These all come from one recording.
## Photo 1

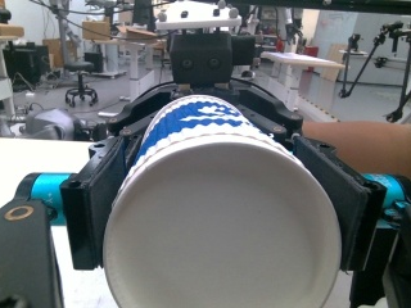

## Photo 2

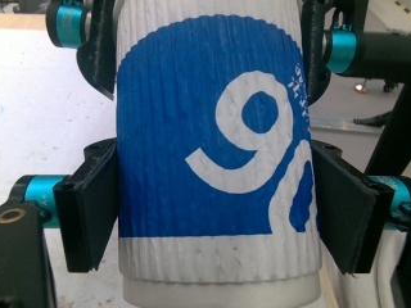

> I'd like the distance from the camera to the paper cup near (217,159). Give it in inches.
2.7
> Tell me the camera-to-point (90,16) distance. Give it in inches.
4.2
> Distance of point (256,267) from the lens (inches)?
2.6
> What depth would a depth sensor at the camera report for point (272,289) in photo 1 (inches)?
2.9
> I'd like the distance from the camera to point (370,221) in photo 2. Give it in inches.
2.9
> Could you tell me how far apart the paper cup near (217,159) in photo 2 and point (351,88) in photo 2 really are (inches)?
65.0
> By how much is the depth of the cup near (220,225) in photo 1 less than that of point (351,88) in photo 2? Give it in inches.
56.3
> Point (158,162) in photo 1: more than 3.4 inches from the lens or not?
nope
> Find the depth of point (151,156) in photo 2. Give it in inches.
2.8
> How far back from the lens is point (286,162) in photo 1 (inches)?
2.6
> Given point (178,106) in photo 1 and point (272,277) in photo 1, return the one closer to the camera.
point (272,277) in photo 1
